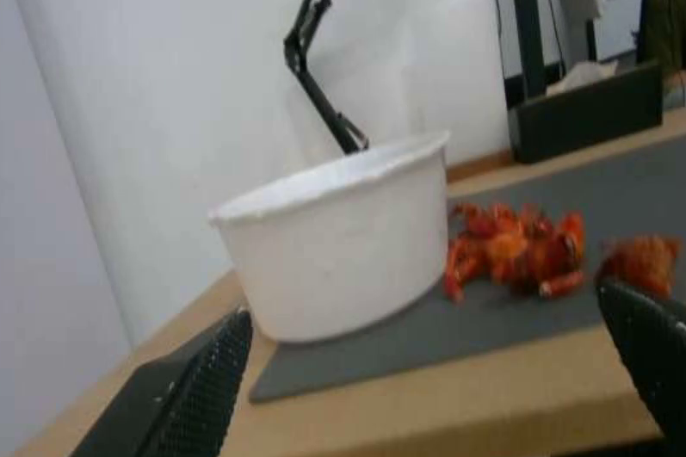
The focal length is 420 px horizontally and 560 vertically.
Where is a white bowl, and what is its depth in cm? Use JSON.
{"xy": [336, 244], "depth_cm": 30.2}
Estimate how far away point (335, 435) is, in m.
0.230
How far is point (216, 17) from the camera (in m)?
0.824
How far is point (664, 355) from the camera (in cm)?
9.2
